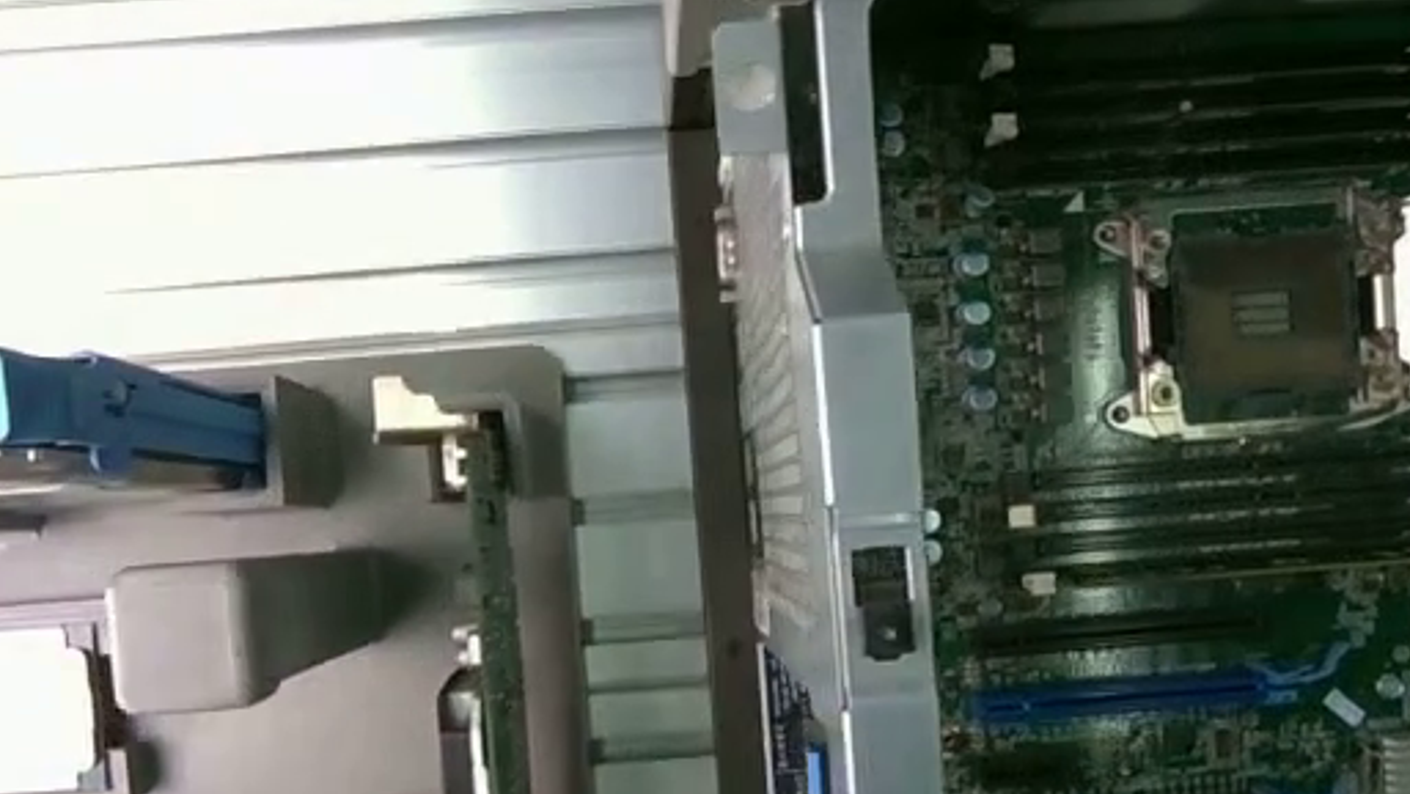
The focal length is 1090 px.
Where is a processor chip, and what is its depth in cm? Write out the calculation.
Position in the image: (1265, 306)
Edges: (1175, 329), (1359, 324)
Size in the image = sqrt((1359 - 1175)^2 + (329 - 324)^2) = 184 px
Real size ≈ 5.8 cm
Distance from the camera = focal length * real size / size in the image = 1090 * 5.8 / 184 = 34.4 cm
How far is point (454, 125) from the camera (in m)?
0.35
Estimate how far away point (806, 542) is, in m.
0.22
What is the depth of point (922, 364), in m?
0.33
